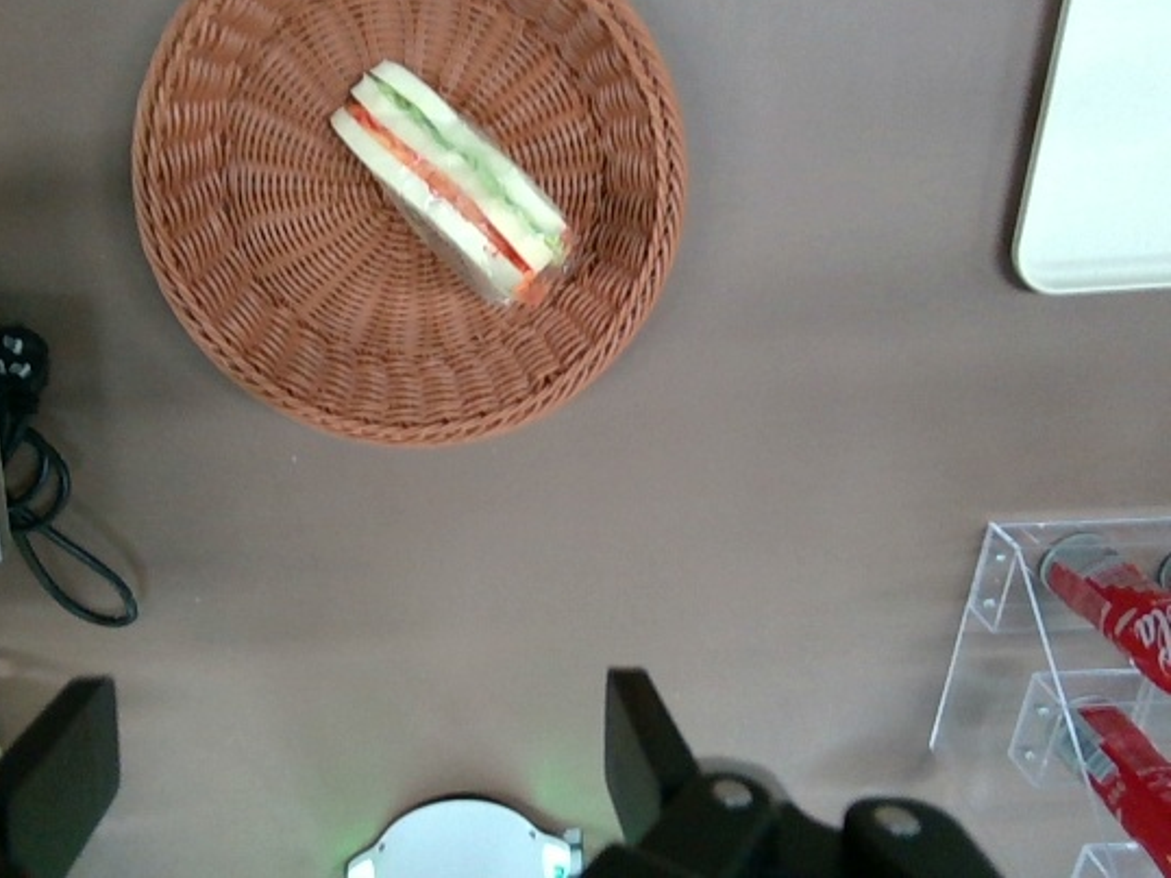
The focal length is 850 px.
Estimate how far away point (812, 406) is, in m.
0.57
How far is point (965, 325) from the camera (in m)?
0.55
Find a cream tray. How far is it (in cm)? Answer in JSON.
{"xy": [1106, 92], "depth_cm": 49.8}
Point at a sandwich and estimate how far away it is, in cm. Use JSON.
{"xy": [453, 181], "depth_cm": 41.3}
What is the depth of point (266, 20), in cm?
44.2
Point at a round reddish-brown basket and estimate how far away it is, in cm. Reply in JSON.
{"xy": [281, 334], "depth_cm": 50.7}
